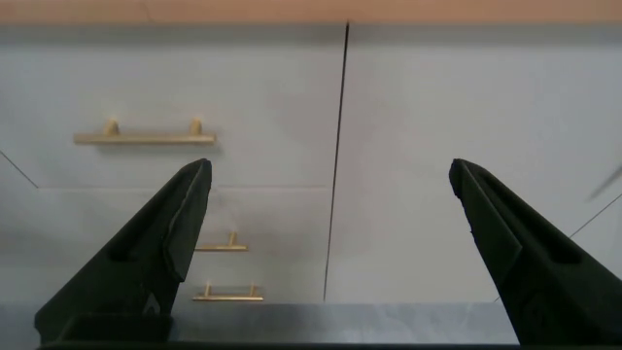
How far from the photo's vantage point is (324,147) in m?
0.375

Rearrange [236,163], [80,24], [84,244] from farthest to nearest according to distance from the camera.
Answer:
[84,244], [236,163], [80,24]

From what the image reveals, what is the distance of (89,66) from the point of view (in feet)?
0.919

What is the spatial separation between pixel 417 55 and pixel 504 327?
0.838 m

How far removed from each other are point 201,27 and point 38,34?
0.434 feet

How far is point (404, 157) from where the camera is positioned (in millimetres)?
389

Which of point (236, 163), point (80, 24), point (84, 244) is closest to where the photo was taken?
point (80, 24)

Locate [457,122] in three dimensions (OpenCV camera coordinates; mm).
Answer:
(159, -55, 340)

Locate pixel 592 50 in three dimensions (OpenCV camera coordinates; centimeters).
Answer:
(24.5, -10.8, 27.3)

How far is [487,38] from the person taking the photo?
0.262 metres

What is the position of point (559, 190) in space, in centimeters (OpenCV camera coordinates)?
(34.7, 2.2, 43.5)

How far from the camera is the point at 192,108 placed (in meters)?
0.323

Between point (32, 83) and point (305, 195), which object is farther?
point (305, 195)

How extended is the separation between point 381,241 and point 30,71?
0.521m

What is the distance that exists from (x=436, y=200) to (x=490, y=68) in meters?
0.221

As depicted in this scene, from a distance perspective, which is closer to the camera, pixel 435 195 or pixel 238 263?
pixel 435 195

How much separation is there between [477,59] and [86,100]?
1.216 ft

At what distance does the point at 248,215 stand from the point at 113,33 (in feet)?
0.979

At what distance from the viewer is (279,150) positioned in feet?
1.239

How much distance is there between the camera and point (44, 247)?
1.859 ft

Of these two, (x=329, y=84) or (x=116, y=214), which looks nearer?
(x=329, y=84)

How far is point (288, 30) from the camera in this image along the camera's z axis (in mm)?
260

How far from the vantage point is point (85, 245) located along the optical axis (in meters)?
0.560
